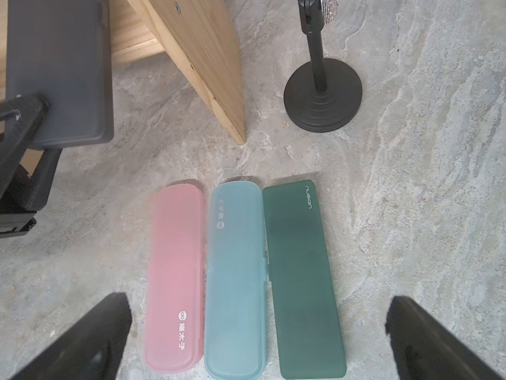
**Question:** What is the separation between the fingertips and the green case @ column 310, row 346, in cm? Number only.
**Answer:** 26

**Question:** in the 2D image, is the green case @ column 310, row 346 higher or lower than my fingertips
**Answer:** Lower.

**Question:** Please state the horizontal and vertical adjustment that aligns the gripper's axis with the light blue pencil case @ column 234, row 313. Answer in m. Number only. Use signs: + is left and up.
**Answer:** [0.03, -0.22]

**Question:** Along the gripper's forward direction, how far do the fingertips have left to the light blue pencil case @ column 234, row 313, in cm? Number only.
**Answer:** 15

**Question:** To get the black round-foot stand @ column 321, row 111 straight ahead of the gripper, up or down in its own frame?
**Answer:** down

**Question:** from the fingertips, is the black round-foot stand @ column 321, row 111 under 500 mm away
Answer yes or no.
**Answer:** Yes.

